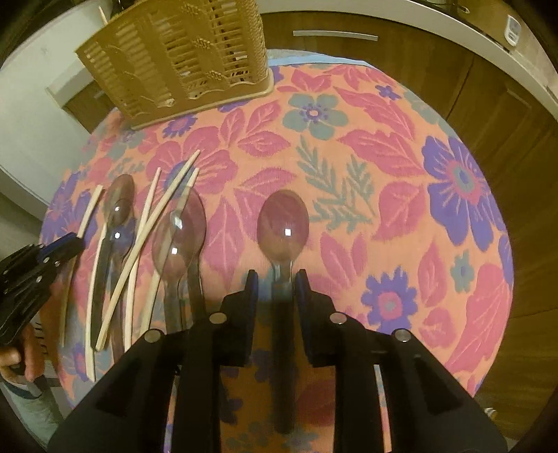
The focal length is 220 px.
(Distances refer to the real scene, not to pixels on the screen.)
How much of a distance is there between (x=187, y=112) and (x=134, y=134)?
0.262 feet

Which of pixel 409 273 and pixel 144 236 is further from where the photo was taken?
pixel 144 236

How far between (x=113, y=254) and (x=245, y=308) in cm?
14.6

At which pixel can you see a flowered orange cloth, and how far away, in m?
[383,156], 0.152 m

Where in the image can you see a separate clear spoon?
[282,223]

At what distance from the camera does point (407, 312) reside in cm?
11.1

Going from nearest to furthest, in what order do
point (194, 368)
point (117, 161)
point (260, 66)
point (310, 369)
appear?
point (194, 368) < point (310, 369) < point (260, 66) < point (117, 161)

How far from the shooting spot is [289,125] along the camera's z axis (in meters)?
0.172

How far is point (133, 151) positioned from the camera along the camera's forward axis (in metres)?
0.191

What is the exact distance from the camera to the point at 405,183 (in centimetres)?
14.2

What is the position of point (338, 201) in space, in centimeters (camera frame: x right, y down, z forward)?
(4.1, -1.7, 14.3)

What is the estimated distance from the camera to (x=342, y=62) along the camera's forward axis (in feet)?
0.682

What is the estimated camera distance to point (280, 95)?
19.0 centimetres

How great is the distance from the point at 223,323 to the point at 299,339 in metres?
0.060

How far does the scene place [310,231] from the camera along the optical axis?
13.8cm

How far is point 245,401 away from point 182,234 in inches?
4.67

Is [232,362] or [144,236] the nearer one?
[232,362]

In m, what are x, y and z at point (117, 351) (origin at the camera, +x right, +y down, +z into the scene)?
(-0.134, 0.104, 0.117)

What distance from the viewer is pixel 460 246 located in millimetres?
119

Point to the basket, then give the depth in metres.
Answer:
[181,59], 0.135 metres
